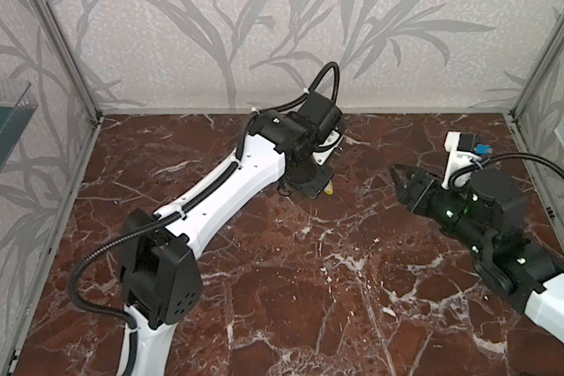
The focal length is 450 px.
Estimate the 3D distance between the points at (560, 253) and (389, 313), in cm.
41.7
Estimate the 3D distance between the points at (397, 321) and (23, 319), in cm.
76.3
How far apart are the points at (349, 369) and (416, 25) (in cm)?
77.9
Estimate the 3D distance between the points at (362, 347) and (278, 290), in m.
0.196
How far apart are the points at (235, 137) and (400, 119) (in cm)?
45.4
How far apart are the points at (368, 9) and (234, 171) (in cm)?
66.0
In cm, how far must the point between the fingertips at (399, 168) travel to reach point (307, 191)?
16.4
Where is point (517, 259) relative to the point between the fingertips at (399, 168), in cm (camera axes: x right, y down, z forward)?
9.9, 10.9, -20.3
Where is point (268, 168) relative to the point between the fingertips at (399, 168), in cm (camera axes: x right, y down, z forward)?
-22.0, -0.7, -18.3
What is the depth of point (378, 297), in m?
0.910
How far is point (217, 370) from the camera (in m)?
0.821
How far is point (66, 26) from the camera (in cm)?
105.4
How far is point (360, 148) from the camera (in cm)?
116.4
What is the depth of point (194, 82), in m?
1.207
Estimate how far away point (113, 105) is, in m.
1.254
